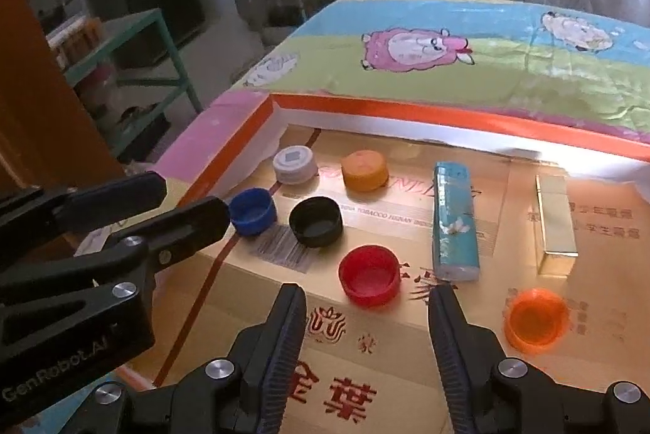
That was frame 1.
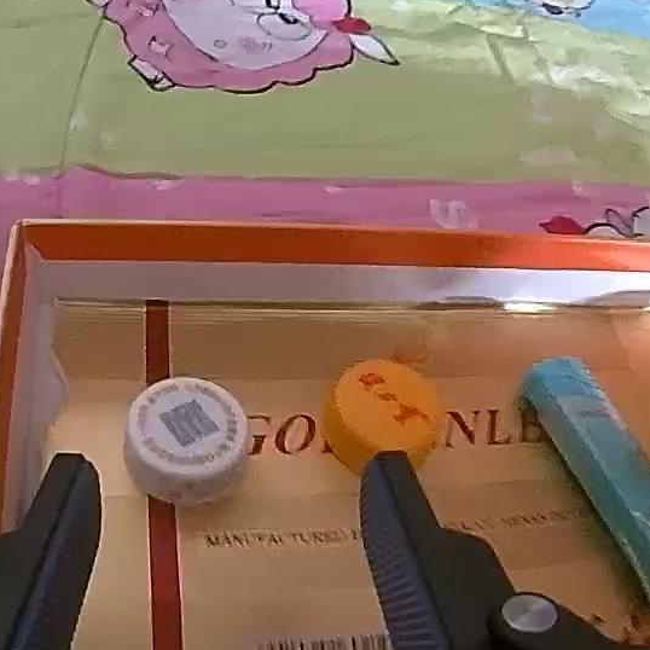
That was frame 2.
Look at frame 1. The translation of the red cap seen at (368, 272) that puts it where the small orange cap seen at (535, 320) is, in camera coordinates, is 3.1 inches right, 0.7 inches down and 1.4 inches back.
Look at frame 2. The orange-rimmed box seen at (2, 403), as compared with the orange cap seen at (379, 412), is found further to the left in the image.
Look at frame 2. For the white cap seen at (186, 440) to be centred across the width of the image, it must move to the right.
